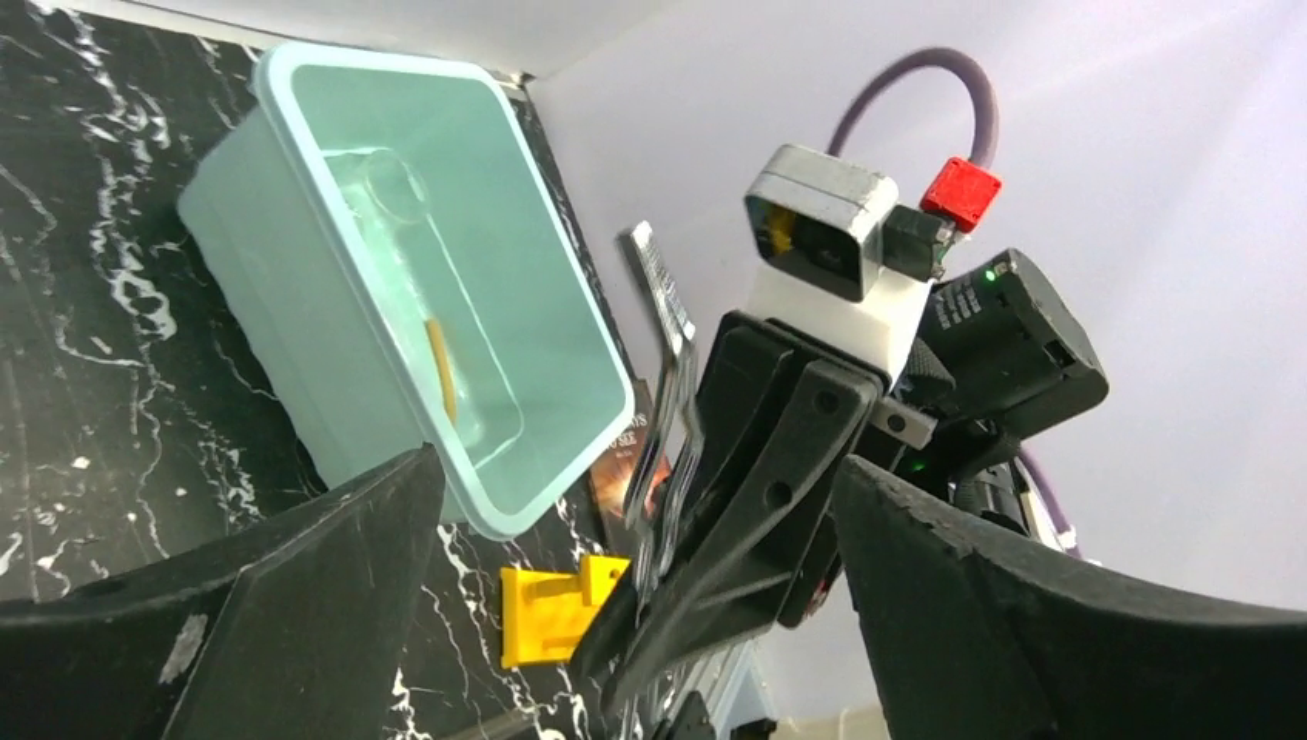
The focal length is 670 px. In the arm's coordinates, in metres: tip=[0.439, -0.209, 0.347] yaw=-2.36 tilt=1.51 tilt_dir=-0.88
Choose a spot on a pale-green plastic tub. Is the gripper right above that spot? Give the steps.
Pale-green plastic tub: at (387, 131)
Where the gripper would land: (3, 629)
Offset right in the image ≈ 0.052 m
Offset up in the image ≈ 0.359 m
Image right, in the arm's axes = (cos(yaw), sin(yaw)) = (cos(-2.36), sin(-2.36)) = (-0.710, -0.704)
Image up, in the arm's axes = (-sin(yaw), cos(yaw)) = (0.704, -0.710)
Move = offset right × image right + offset up × image up = 0.052 × (-0.710, -0.704) + 0.359 × (0.704, -0.710) = (0.216, -0.291) m
Goal = tip + move = (0.439, -0.209) + (0.216, -0.291) = (0.655, -0.500) m
Distance to move = √(0.216² + (-0.291)²) = 0.362 m
Lined up (within 0.02 m)? 0.362 ≥ 0.02, so no
